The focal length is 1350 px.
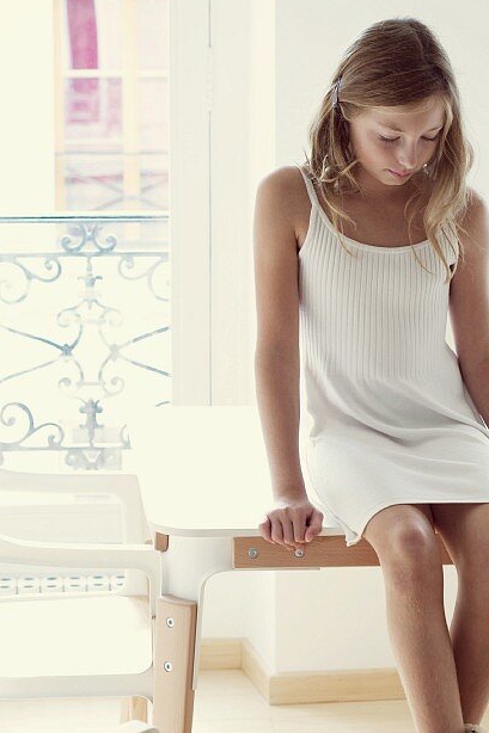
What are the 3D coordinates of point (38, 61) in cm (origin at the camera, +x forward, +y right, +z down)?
(330, -50, -74)

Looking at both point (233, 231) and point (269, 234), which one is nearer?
point (269, 234)

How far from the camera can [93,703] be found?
10.5 feet

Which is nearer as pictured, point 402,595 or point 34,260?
point 402,595

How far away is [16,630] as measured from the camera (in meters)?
2.25

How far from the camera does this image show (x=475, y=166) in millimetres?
3108

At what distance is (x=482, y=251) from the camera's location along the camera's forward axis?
2072 mm

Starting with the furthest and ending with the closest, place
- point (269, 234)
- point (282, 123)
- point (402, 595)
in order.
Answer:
1. point (282, 123)
2. point (269, 234)
3. point (402, 595)

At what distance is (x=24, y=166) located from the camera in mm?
3319

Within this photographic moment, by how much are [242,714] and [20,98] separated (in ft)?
5.13

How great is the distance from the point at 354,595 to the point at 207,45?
1.36m

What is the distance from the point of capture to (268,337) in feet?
6.56

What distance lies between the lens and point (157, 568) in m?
2.14

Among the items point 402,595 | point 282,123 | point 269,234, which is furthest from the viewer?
point 282,123

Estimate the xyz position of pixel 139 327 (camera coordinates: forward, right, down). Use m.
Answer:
(3.38, -0.26, -0.10)

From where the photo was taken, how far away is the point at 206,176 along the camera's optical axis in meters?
3.30

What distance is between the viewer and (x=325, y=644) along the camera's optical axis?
316cm

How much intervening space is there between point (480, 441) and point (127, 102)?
169 cm

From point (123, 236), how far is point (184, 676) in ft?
5.63

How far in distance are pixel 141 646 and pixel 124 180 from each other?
1.48 meters

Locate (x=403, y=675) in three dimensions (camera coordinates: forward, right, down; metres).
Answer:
(1.74, 0.21, 0.40)

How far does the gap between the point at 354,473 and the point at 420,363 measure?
27 cm

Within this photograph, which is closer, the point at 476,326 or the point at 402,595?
the point at 402,595
